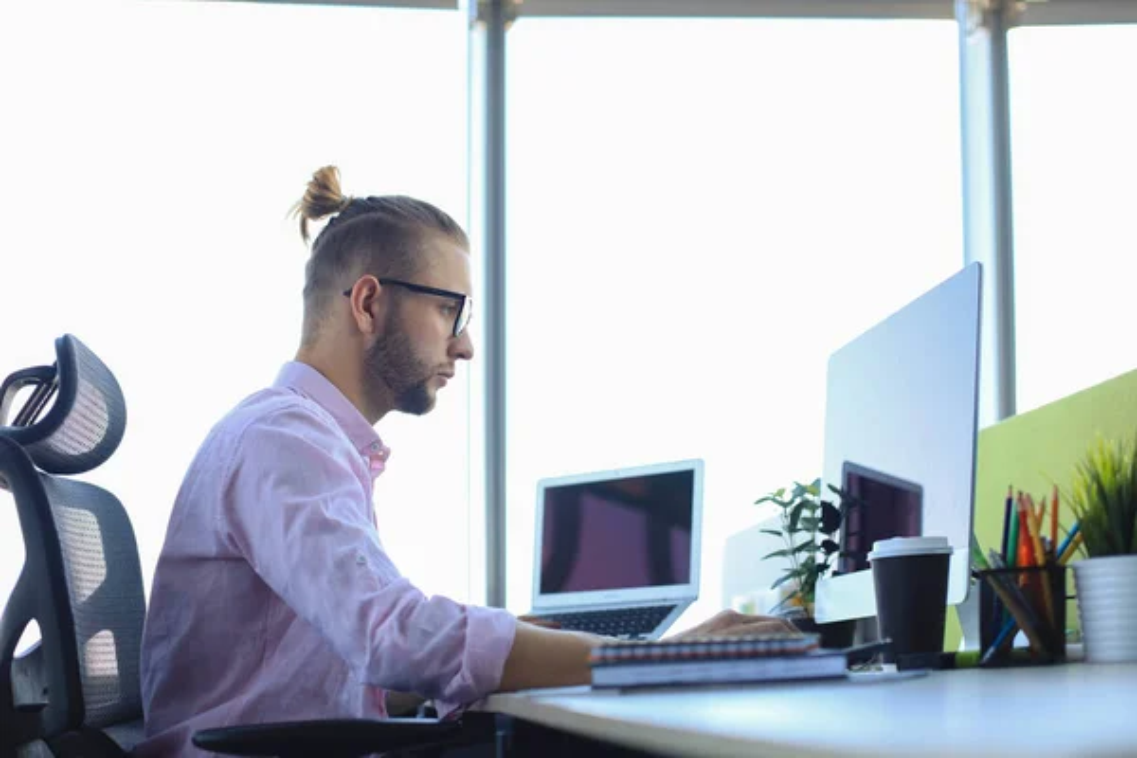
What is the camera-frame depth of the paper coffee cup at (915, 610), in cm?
157.7
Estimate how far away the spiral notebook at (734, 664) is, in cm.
113.1
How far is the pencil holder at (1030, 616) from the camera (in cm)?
146.0
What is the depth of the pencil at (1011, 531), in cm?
155.1
